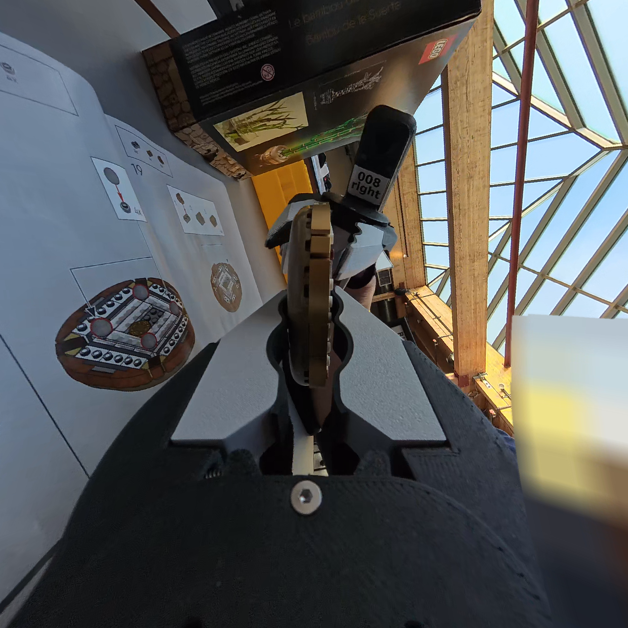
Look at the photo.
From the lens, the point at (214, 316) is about 22 centimetres away.
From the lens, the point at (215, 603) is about 4 centimetres away.
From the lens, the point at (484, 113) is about 368 centimetres away.
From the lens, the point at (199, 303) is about 21 centimetres away.
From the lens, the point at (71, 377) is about 10 centimetres away.
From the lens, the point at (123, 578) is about 4 centimetres away.
